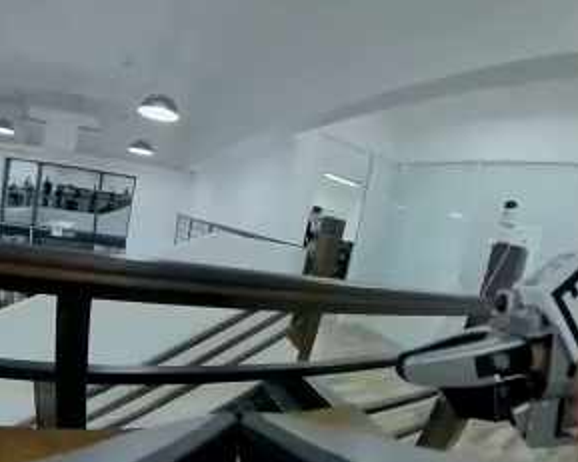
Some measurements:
Query: Depth to the spot at x=287, y=177, please. I need it in cm. A rough figure will do.
Result: About 366 centimetres.
Query: What's the depth of the spot at x=383, y=253 in this frame in cm? A rough figure will do.
Result: About 431 centimetres.
Query: Distance of the spot at x=477, y=55 from the lens in cm? A rough figure will do.
Result: About 150 centimetres.
Query: In this picture, how far from the camera is the spot at x=457, y=145 in cm? A rough figure will do.
Result: About 367 centimetres.
Query: I want to know how far the spot at x=429, y=301 is from the camera. I need it in cm. A rough figure will do.
Result: About 90 centimetres.
Query: Estimate the real-world distance between the spot at x=457, y=145 and the spot at x=287, y=177. I need it in cm. A rough figure will do.
Result: About 217 centimetres.
Query: The spot at x=477, y=55 from the spot at x=383, y=253, distance in cm? A rough figure will do.
Result: About 309 centimetres.
